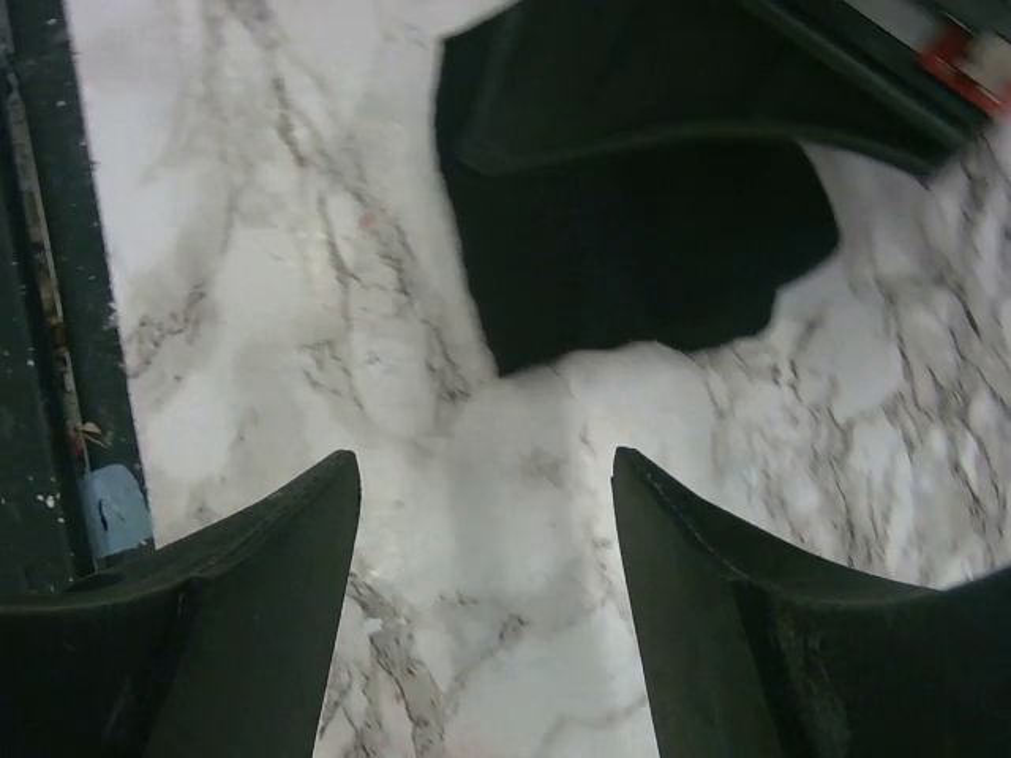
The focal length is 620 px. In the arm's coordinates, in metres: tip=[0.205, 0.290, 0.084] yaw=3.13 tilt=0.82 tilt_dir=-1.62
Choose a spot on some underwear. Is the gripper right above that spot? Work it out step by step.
Underwear: at (632, 237)
Spot straight below the gripper: (484, 427)
Gap right in the picture ~ 0.048 m
Gap up in the picture ~ 0.063 m
Picture right, in the arm's axes = (cos(yaw), sin(yaw)) = (cos(3.13), sin(3.13)) = (-1.000, 0.012)
Picture up, in the arm's axes = (-sin(yaw), cos(yaw)) = (-0.012, -1.000)
Move = gap right * picture right + gap up * picture up = 0.048 * (-1.000, 0.012) + 0.063 * (-0.012, -1.000) = (-0.049, -0.062) m
Goal = tip + move = (0.205, 0.290) + (-0.049, -0.062) = (0.156, 0.228) m
Distance to move = sqrt((-0.049)**2 + (-0.062)**2) = 0.079 m
Lined up (within 0.02 m)? 0.079 >= 0.02, so no
